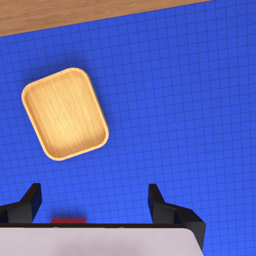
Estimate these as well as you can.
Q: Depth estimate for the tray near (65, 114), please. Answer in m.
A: 0.411 m, roughly.
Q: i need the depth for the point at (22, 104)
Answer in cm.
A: I'd say 41.0 cm.
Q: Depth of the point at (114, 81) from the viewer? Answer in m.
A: Looks like 0.402 m.
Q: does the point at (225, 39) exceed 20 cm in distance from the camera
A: Yep
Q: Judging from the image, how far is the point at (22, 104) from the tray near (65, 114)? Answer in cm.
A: 7.9 cm or so.
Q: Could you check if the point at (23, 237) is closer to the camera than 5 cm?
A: Nope
